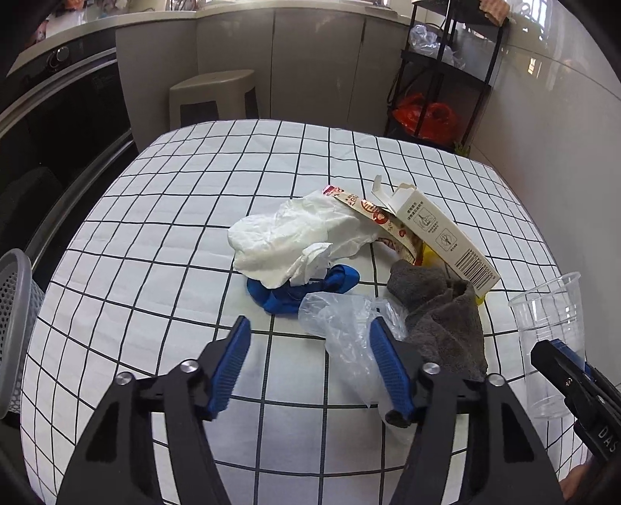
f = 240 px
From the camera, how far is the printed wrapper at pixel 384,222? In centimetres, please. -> Roughly 16.6 cm.
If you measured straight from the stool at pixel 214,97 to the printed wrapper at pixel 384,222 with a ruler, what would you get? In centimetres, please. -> I'd say 73.4 cm.
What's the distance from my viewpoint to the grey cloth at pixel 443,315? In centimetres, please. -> The depth is 11.6 cm.
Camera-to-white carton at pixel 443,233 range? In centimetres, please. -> Estimated at 14.8 cm.
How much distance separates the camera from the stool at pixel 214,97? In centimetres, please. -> 58.0 cm.
